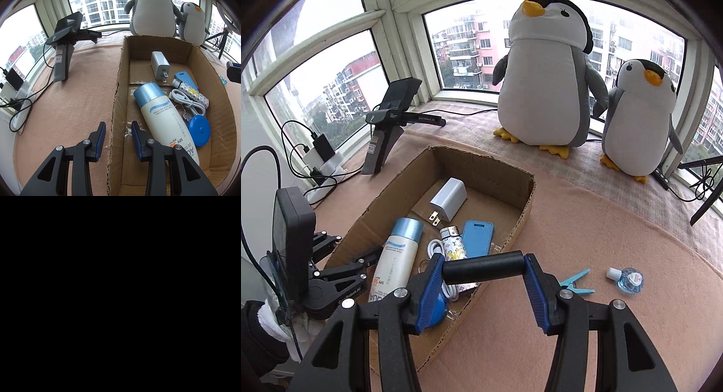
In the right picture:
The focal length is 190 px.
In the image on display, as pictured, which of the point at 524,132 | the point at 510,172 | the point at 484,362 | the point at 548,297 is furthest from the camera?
the point at 524,132

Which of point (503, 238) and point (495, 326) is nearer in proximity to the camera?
point (495, 326)

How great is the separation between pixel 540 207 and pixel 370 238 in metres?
0.243

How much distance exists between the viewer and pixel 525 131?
317 mm

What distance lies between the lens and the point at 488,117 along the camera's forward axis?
453mm

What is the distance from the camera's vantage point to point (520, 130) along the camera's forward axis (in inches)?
12.65

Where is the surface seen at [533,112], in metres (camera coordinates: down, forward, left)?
(-0.161, 0.281, -0.086)

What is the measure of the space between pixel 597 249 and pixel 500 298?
142 millimetres

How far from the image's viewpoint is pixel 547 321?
0.200 ft

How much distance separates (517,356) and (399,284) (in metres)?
0.151

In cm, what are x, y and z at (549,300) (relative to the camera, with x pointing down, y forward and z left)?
(4.1, 7.0, -2.9)

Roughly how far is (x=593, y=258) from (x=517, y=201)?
129 mm

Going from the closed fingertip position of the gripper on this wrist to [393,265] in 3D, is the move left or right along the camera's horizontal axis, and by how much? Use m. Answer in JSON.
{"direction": "left", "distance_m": 0.106}

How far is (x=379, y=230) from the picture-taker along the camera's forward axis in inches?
9.00

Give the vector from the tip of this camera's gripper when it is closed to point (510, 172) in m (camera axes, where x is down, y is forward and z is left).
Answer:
(-0.078, 0.089, -0.031)

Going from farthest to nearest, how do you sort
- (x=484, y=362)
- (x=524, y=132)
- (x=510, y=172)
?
1. (x=524, y=132)
2. (x=510, y=172)
3. (x=484, y=362)

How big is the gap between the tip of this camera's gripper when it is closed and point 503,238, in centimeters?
11.0

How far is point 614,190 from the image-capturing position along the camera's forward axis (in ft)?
0.868

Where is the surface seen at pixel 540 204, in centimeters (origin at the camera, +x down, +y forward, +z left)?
(-0.5, 26.1, -8.3)

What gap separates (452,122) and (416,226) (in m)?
0.328

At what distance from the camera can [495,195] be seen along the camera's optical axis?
0.873ft

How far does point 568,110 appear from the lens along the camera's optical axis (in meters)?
0.258

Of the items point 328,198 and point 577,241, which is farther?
point 328,198

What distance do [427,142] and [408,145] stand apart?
0.163ft

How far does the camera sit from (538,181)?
286 mm

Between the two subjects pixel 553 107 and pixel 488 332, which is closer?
pixel 488 332

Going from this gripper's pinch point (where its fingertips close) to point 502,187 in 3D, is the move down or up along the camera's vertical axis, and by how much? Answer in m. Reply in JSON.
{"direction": "up", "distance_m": 0.063}
